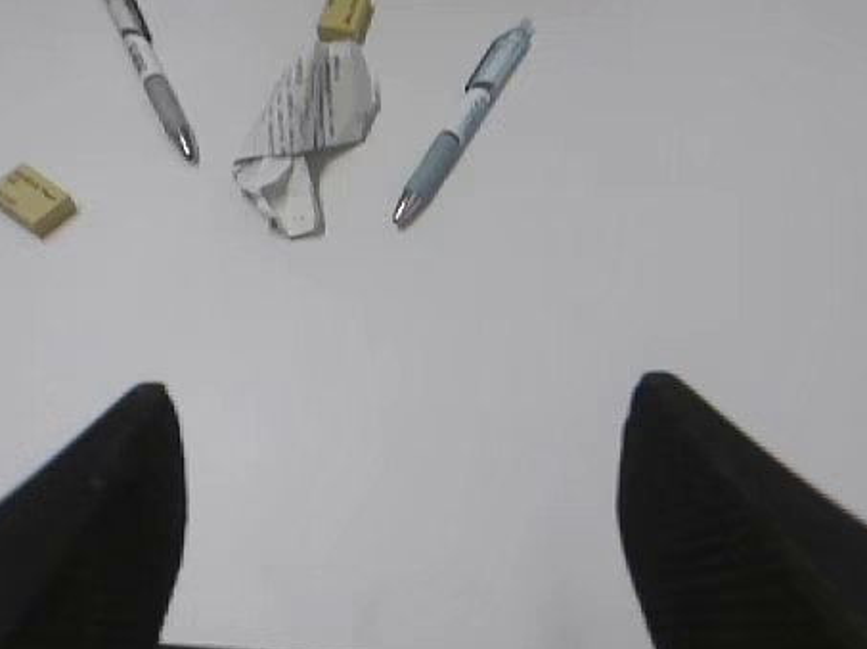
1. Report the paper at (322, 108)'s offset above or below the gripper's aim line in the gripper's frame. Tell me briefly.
Shift 42mm down.
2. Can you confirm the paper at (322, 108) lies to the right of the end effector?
No
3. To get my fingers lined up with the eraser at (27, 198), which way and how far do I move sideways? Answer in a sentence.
The sideways correction needed to align the end effector with the eraser at (27, 198) is 160mm to the left.
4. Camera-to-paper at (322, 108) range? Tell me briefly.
The paper at (322, 108) appears at a camera distance of 422mm.
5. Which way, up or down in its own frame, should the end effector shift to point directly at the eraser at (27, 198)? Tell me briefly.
The gripper should go down.
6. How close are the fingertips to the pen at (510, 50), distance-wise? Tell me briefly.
The pen at (510, 50) sits 368mm from the gripper's fingertips.
